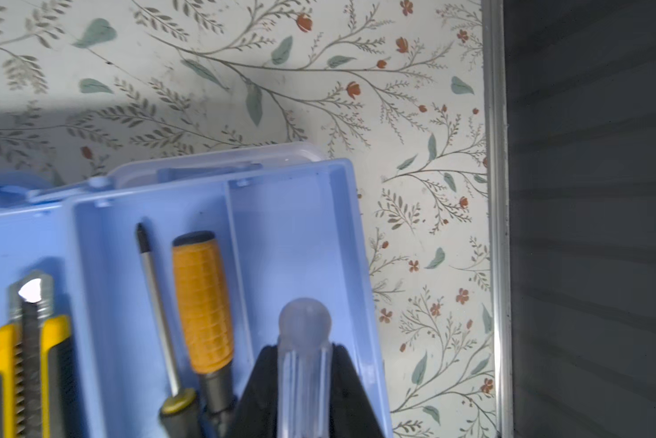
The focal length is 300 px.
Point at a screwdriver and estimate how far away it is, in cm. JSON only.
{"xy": [198, 260], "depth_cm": 12.7}
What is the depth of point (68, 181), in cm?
22.5
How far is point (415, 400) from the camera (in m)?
0.298
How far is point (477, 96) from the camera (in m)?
0.336
